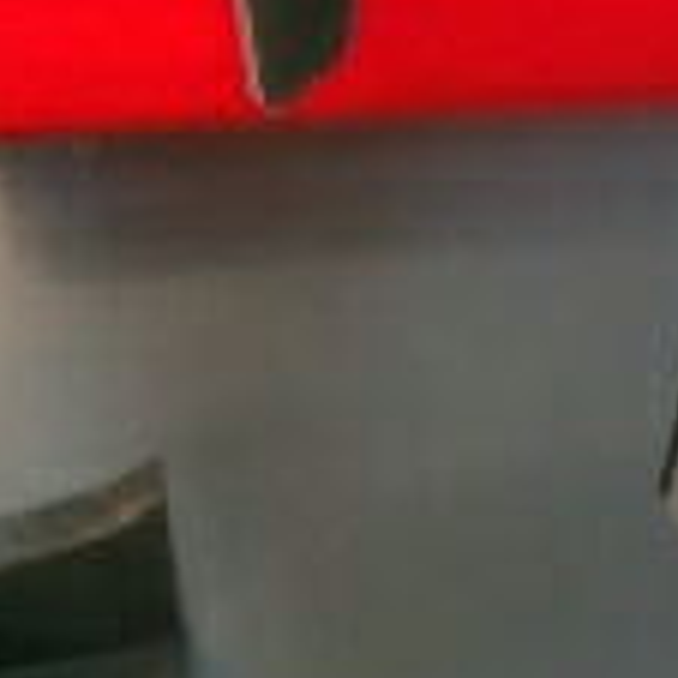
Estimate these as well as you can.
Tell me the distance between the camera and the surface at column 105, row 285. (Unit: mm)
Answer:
245 mm.
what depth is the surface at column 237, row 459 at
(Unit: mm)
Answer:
233 mm.
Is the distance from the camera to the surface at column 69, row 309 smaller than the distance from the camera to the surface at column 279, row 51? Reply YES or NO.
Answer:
NO.
